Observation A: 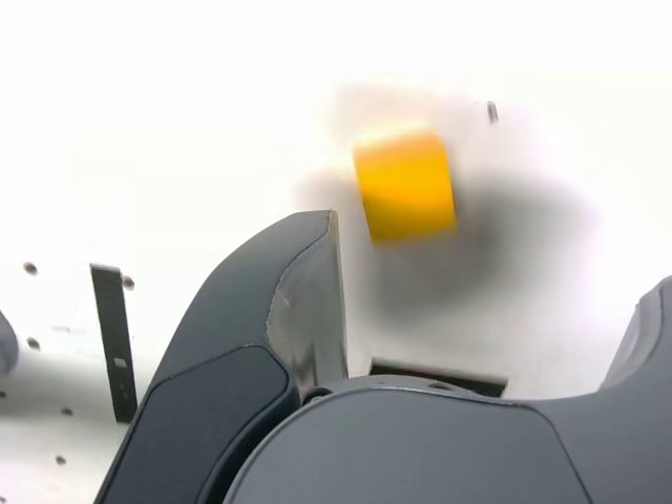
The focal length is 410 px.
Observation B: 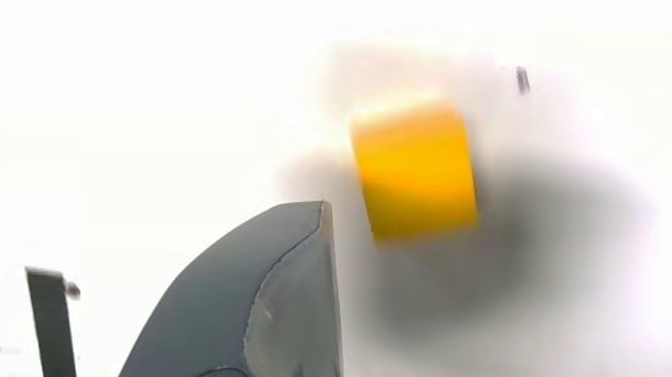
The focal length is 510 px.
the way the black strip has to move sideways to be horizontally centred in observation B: right.
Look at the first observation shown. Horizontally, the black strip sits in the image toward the left.
